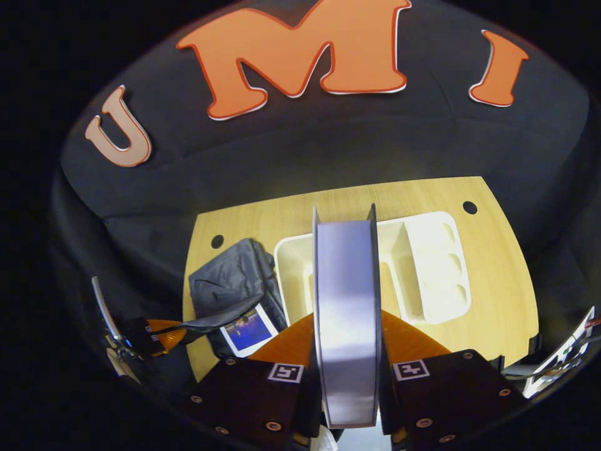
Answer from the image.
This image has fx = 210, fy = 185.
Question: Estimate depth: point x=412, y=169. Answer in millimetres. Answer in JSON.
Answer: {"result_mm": 495}

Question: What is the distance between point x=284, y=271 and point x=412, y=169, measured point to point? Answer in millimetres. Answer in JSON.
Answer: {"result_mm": 469}

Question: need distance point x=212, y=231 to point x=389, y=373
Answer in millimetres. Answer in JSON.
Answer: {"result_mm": 725}

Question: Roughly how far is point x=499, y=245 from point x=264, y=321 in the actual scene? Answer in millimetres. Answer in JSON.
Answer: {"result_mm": 704}

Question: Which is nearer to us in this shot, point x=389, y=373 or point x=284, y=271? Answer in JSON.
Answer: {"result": "point x=389, y=373"}

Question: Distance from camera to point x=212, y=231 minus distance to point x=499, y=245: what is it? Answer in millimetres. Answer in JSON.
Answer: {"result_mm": 312}

